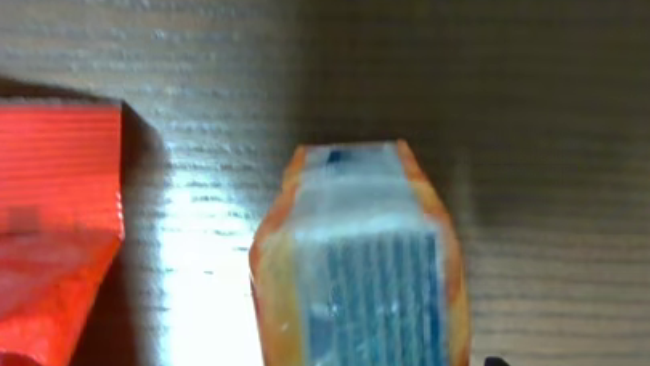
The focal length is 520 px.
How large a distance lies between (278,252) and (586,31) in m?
0.084

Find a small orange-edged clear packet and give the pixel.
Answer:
(365, 284)

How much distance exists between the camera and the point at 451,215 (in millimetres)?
118

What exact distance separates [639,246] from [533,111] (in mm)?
45

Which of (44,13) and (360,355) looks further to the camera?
(44,13)

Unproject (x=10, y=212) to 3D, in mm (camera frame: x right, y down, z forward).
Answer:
(-57, 6, 99)

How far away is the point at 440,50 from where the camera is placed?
0.358ft

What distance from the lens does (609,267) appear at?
0.399 feet

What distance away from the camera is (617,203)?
0.118 metres

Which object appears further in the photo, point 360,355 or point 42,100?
point 42,100

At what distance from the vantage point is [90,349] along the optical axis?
12.7cm

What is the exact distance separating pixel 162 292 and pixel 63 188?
0.113 feet

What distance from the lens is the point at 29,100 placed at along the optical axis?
0.109 m

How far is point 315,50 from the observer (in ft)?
0.358

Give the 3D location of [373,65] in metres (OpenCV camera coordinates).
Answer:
(0.010, -0.024, 0.110)

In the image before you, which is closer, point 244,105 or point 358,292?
point 358,292

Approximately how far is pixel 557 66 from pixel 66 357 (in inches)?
4.44

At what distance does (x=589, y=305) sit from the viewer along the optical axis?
124 millimetres
